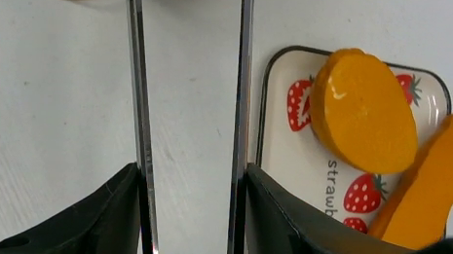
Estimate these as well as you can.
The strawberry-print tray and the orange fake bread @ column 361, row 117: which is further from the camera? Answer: strawberry-print tray
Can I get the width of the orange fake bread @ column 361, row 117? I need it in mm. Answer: 95
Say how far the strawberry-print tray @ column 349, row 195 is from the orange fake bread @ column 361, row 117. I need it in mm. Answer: 111
